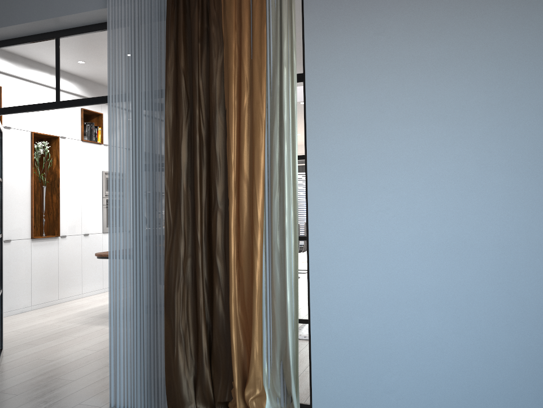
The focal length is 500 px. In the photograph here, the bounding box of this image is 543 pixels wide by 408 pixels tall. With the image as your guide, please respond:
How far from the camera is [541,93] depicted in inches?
100

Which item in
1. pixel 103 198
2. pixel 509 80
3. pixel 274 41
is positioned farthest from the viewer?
pixel 103 198

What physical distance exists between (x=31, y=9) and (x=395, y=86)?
108 inches

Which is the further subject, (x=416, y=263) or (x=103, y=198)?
(x=103, y=198)

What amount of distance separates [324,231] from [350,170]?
0.38 m

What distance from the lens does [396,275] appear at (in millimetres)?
2782

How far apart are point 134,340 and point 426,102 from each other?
2.33m

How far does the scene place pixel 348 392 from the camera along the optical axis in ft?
9.41

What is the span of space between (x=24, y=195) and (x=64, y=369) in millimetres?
3240

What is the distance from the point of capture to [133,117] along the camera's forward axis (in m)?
3.30

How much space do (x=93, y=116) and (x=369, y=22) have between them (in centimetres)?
632

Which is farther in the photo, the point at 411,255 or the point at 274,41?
the point at 274,41

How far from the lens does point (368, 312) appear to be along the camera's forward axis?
9.29 feet

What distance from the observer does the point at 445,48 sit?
2.70 metres

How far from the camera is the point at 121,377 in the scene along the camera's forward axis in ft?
10.9

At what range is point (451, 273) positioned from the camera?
106 inches

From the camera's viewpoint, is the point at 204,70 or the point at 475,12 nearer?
the point at 475,12

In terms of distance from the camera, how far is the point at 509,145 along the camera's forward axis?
2.59 meters

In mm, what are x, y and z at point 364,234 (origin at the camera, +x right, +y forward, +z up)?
(524, 2842, -172)

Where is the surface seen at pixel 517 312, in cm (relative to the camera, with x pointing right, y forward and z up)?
(125, 258, -55)

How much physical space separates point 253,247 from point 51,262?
5.11m

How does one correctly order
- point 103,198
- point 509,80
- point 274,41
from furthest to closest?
point 103,198 > point 274,41 > point 509,80

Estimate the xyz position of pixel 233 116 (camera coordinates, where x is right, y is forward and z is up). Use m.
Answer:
(-0.23, 2.97, 0.52)
